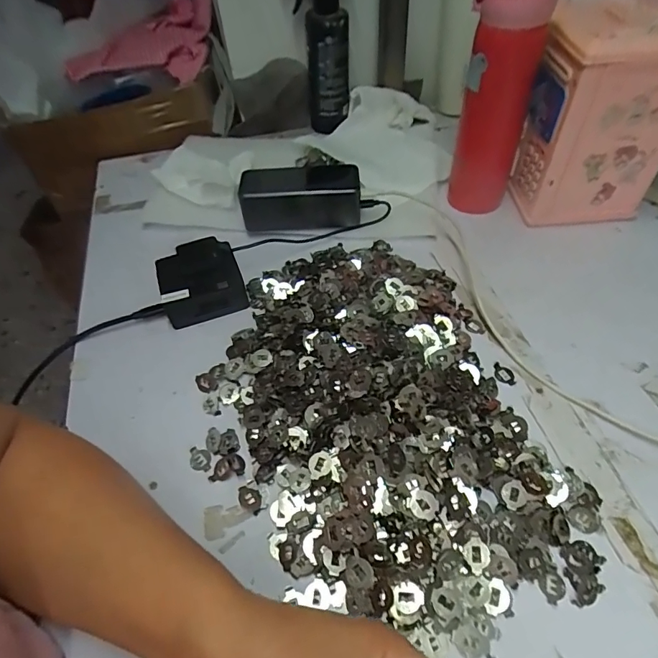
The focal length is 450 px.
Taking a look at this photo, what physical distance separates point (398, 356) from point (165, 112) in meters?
0.520

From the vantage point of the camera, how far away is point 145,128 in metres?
0.657

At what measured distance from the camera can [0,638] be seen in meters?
0.206

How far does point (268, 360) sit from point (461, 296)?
0.202 metres

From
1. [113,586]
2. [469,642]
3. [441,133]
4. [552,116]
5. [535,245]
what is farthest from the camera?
[441,133]

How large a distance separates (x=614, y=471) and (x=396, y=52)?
575 millimetres

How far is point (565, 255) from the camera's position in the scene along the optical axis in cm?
47.6

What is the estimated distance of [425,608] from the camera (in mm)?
277

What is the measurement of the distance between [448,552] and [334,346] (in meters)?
0.172

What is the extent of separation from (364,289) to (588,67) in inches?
10.46

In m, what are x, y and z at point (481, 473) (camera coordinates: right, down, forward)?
(0.108, 0.102, 0.316)

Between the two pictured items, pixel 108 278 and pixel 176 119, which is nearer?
pixel 108 278

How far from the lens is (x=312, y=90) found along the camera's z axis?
63.3 cm

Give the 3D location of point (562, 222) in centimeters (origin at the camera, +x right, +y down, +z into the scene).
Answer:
(26.3, -12.0, 50.3)

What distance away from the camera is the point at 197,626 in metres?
0.218

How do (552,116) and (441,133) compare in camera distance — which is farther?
(441,133)

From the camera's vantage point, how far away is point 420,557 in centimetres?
28.8

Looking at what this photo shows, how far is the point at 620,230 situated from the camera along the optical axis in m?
0.499

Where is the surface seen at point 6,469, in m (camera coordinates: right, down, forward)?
(-0.194, 0.085, 0.270)

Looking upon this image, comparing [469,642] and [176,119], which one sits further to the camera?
[176,119]

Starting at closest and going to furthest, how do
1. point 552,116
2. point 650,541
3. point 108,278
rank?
point 650,541
point 552,116
point 108,278

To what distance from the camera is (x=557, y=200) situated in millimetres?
480

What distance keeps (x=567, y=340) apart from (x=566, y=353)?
16 mm
